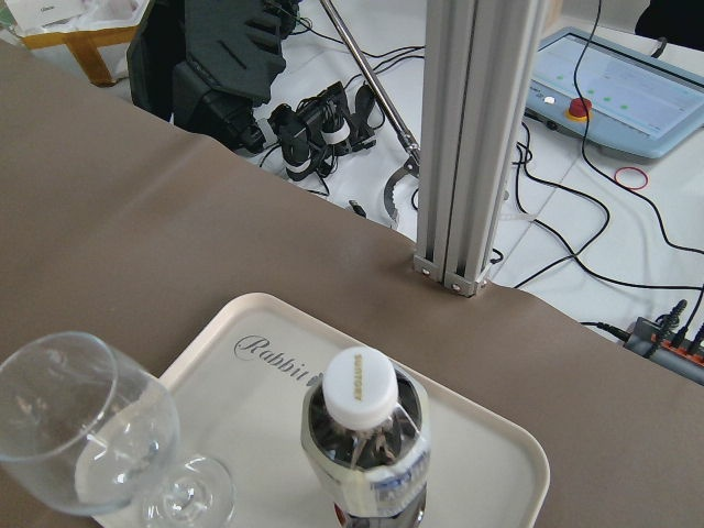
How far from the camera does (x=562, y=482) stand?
369 mm

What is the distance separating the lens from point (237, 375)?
442 millimetres

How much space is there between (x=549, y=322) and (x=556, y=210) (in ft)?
0.871

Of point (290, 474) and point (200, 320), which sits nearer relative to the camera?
point (290, 474)

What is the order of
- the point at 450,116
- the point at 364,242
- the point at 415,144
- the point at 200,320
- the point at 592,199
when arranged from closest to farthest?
the point at 450,116 → the point at 200,320 → the point at 364,242 → the point at 592,199 → the point at 415,144

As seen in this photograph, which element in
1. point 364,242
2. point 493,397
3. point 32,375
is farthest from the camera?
point 364,242

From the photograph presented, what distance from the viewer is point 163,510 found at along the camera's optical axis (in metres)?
0.374

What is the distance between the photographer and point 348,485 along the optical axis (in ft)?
0.735

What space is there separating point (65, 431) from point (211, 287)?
269 mm

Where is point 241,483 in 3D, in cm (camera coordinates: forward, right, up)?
(38.5, -8.5, -16.8)

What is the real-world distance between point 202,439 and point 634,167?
2.111ft

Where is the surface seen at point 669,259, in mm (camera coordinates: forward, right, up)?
(604, 376, 4)

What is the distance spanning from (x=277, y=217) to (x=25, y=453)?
36.4 centimetres

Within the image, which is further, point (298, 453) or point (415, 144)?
point (415, 144)

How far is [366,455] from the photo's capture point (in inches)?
8.54

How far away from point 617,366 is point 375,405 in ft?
0.995

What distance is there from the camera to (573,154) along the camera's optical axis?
2.380 feet

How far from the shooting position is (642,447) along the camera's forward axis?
0.379 m

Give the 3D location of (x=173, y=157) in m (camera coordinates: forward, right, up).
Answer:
(0.631, -0.223, 0.130)

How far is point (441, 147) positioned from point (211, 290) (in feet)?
0.879

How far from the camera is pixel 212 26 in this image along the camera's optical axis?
2.388ft

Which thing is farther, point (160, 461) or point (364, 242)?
point (364, 242)

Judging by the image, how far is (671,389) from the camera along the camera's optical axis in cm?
40.4
